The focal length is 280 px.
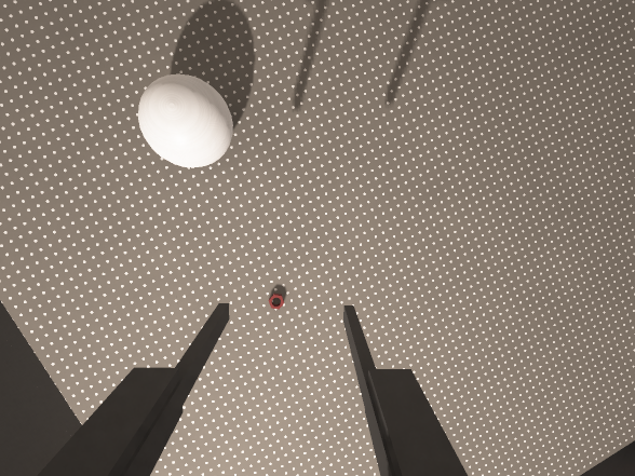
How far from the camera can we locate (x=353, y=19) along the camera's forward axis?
26.6 centimetres

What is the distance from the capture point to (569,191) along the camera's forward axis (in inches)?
11.87

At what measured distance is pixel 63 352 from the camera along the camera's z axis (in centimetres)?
24.8

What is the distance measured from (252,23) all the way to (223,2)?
0.029m

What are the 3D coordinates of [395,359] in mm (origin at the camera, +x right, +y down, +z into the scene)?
(80, 124, 286)

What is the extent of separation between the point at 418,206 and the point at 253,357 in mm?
218

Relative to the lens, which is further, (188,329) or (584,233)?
(584,233)

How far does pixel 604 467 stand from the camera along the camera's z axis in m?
1.372

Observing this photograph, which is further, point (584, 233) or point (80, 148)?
point (584, 233)

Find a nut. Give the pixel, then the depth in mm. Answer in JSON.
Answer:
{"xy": [275, 306], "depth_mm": 264}

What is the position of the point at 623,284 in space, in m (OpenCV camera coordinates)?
(0.339, 0.052, 0.315)

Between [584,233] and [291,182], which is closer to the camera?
[291,182]

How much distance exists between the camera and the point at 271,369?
27.1 centimetres

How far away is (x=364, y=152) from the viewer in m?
0.273

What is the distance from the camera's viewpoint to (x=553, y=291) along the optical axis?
30.5cm

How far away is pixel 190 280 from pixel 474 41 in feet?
1.173

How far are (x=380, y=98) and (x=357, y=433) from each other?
333 millimetres

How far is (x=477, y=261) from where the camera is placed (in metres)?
0.292

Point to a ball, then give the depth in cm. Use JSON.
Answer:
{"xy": [185, 120], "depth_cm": 19.1}
